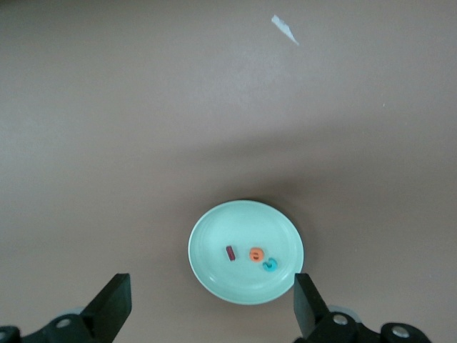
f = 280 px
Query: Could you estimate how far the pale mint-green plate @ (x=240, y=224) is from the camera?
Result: About 48.2 centimeters from the camera.
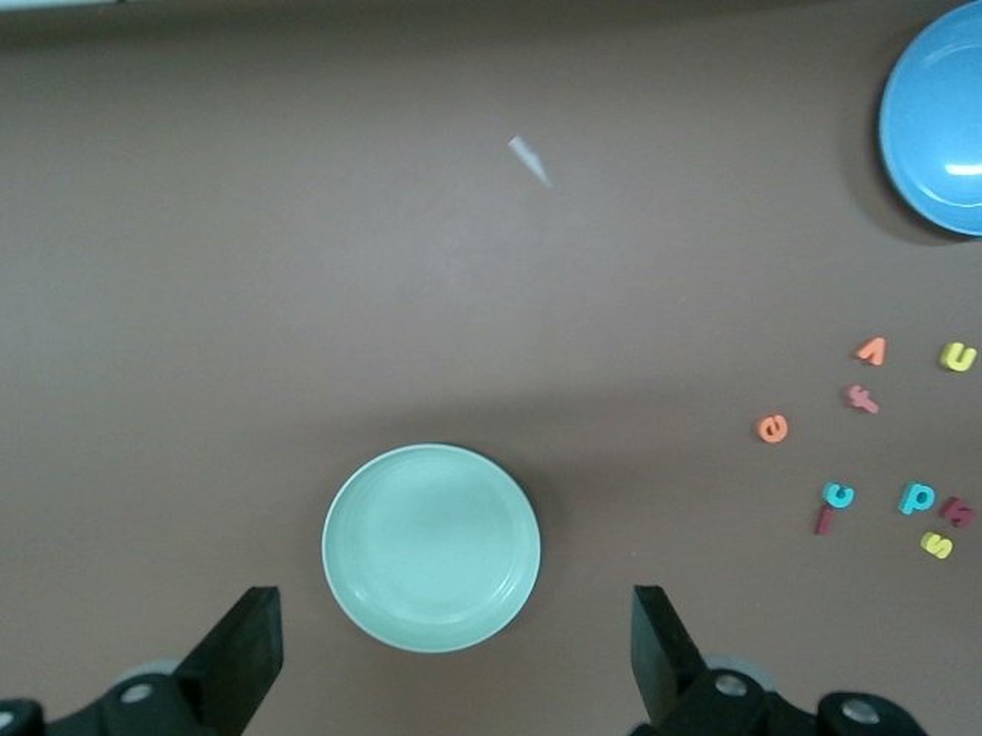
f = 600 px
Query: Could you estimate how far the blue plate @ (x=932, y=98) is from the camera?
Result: About 52.1 centimeters from the camera.
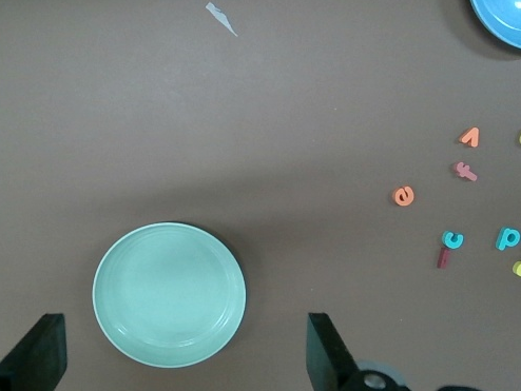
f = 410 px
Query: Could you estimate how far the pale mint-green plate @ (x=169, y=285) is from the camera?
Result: About 54.7 centimeters from the camera.
